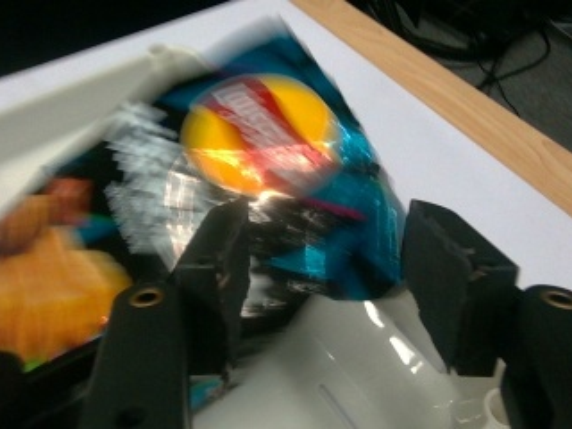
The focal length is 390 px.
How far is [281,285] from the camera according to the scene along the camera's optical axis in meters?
0.150

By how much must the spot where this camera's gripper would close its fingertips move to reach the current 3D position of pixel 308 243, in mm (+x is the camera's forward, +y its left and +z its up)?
(42, 1, -5)

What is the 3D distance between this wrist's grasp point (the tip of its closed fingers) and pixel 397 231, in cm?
5.1

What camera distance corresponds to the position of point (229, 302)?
3.13 inches

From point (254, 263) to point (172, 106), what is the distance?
3.30 inches

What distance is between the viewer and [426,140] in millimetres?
300

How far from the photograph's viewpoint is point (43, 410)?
61 mm

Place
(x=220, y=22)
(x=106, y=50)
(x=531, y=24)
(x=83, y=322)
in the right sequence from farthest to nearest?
(x=531, y=24) → (x=220, y=22) → (x=106, y=50) → (x=83, y=322)

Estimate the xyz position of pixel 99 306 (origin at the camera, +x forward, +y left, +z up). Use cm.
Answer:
(15.2, 7.3, -3.6)

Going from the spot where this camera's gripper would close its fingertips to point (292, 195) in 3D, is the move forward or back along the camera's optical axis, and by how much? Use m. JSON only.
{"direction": "forward", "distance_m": 0.045}

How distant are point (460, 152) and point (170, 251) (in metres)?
0.234

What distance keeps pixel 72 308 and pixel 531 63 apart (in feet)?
5.448

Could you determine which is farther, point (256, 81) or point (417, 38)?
point (417, 38)

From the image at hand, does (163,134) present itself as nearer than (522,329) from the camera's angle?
No

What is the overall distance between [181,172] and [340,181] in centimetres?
6.7

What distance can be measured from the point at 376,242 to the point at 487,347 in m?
0.080

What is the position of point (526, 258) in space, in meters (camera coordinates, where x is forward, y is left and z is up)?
(0.245, -0.153, -0.028)

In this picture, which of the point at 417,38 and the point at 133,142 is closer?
the point at 133,142

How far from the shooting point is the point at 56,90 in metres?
0.274

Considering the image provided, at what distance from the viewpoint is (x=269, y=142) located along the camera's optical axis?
0.542 ft

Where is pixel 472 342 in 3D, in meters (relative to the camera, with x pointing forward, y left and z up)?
(0.072, -0.035, -0.024)

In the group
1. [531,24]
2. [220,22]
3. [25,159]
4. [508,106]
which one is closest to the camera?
[25,159]

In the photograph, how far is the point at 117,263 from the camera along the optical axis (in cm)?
15.7

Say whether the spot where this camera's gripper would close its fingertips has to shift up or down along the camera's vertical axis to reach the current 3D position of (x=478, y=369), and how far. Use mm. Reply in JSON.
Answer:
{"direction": "down", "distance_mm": 23}

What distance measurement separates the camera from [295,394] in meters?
0.198

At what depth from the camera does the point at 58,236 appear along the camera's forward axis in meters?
0.169

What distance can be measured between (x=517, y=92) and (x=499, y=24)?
0.763 ft
